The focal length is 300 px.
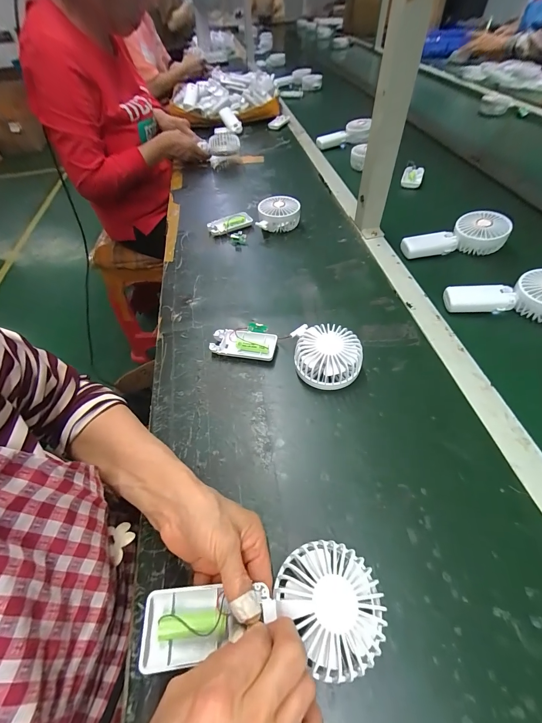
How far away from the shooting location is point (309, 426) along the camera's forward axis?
368 millimetres

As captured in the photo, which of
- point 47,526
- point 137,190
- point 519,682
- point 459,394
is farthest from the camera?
point 137,190

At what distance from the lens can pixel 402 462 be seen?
1.099 feet

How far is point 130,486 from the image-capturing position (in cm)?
27.7

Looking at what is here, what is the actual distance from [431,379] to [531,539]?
0.186m

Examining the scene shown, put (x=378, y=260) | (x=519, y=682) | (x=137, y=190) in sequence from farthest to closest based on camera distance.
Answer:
1. (x=137, y=190)
2. (x=378, y=260)
3. (x=519, y=682)

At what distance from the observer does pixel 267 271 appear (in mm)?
566

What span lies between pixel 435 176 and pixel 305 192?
33.1 cm

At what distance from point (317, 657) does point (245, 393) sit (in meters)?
0.261

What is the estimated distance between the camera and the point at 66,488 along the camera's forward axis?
215mm

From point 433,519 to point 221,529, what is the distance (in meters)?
0.213

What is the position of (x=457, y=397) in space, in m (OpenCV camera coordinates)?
(0.234, 0.044, 0.375)

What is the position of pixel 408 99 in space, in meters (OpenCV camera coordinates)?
(0.224, -0.428, 0.488)

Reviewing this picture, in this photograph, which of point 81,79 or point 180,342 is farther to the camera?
point 81,79

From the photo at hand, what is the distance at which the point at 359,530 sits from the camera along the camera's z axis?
0.296m

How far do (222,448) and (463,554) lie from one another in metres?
0.261

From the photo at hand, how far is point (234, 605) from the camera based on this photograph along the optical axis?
22.1cm

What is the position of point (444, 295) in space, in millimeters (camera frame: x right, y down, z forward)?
(285, -108, 492)

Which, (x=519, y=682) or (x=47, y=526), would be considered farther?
(x=519, y=682)

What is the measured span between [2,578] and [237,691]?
0.489ft

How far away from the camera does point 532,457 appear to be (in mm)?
330

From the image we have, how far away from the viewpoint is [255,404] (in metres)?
0.390
